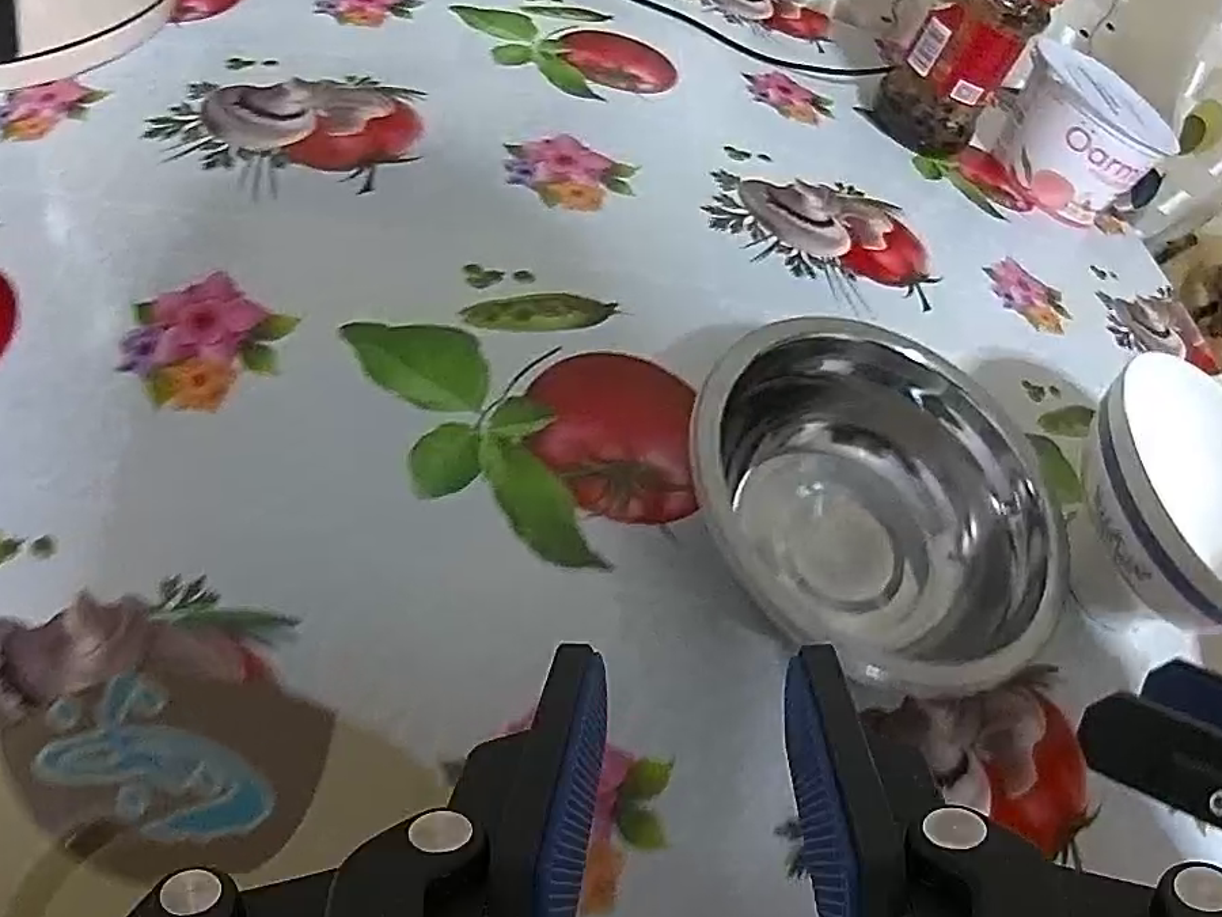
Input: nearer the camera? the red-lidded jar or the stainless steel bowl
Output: the stainless steel bowl
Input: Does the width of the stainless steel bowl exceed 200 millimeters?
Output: nope
